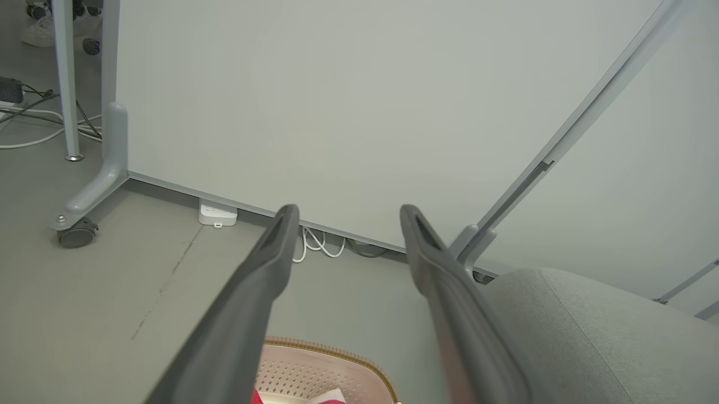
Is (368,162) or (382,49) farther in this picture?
(368,162)

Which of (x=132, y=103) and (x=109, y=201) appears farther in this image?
(x=109, y=201)

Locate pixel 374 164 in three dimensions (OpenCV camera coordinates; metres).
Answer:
(0.042, -0.072, 0.691)

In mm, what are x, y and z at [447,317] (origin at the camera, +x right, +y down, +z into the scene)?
(20, 28, 61)

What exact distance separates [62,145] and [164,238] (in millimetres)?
446

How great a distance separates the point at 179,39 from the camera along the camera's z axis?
20.10 inches

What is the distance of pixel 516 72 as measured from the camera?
0.59m

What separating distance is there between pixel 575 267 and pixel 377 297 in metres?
0.80

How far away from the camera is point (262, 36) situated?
1.702 ft

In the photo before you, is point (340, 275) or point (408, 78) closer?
point (408, 78)

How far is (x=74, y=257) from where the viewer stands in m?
0.52

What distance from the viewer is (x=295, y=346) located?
0.42m

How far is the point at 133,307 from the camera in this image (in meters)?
0.50

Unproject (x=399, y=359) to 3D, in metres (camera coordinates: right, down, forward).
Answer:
(0.098, 0.397, 0.645)

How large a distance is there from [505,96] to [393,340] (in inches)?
25.19

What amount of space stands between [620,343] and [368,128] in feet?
1.99

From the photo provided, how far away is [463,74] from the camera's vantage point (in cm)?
58.5

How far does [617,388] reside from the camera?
14.68 inches

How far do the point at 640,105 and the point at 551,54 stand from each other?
31.3 cm

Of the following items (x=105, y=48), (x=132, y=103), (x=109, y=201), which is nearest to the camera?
(x=105, y=48)

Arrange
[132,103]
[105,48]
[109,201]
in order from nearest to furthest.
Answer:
[105,48] < [132,103] < [109,201]

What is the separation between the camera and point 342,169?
692mm

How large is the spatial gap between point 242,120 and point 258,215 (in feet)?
1.09
